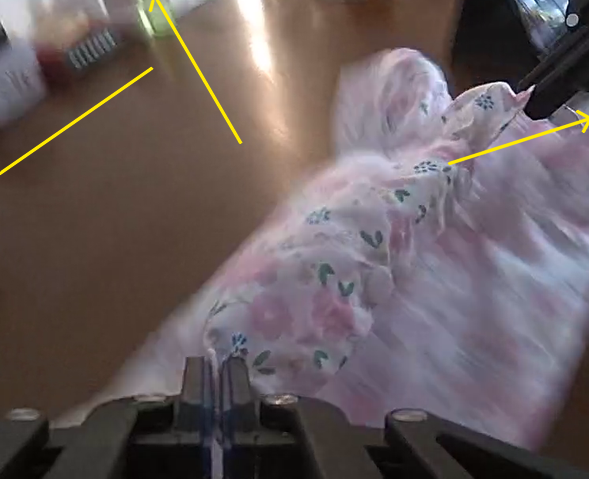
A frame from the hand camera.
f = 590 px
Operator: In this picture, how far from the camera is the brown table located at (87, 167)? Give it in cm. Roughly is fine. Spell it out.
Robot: Forty-four centimetres.
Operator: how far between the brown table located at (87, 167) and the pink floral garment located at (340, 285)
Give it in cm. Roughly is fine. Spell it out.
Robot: Thirty-two centimetres.
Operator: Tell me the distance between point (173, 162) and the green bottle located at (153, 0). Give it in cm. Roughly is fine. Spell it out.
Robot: Thirty-five centimetres.
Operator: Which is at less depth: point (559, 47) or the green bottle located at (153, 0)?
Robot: Point (559, 47).
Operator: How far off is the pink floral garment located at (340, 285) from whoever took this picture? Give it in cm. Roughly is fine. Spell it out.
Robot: Nineteen centimetres.
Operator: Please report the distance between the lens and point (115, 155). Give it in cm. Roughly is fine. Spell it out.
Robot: Forty-five centimetres.
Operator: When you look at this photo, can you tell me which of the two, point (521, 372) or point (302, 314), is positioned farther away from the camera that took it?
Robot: Point (521, 372).
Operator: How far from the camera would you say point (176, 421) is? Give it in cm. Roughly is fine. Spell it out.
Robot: Ten centimetres.
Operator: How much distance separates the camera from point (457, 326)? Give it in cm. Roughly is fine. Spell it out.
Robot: Twenty-five centimetres.
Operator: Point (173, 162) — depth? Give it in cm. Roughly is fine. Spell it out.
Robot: Forty-three centimetres.
